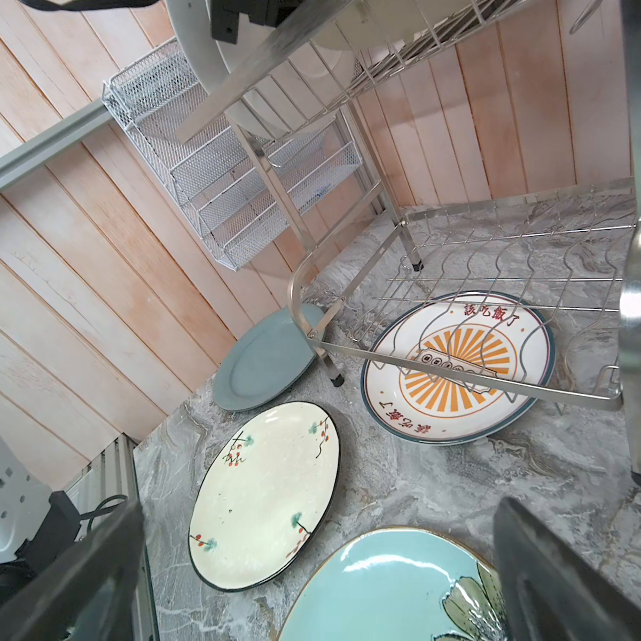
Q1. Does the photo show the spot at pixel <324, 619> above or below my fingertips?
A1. The spot at pixel <324, 619> appears below the fingertips in the photo.

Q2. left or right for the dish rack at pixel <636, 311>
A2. Right, that's it.

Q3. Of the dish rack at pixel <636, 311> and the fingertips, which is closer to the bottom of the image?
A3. The fingertips are closer to the bottom edge than the dish rack at pixel <636, 311>.

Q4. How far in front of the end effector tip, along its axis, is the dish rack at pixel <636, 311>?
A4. 0.113 m forward.

